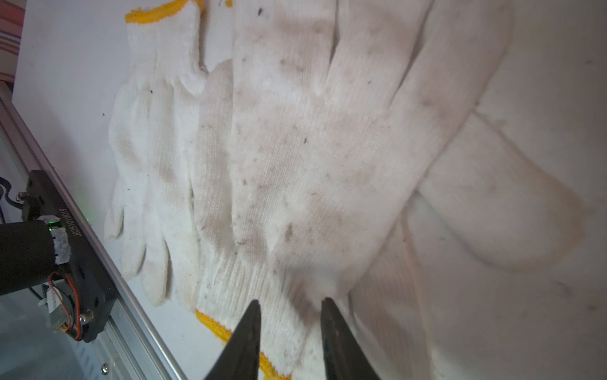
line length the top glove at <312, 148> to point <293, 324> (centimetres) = 8.6
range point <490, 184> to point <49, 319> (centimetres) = 38.6
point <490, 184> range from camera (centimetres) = 8.2
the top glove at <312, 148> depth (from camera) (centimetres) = 10.4
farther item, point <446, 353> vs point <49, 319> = point <49, 319>
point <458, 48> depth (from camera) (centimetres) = 8.4
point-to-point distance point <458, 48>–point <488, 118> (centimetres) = 2.9
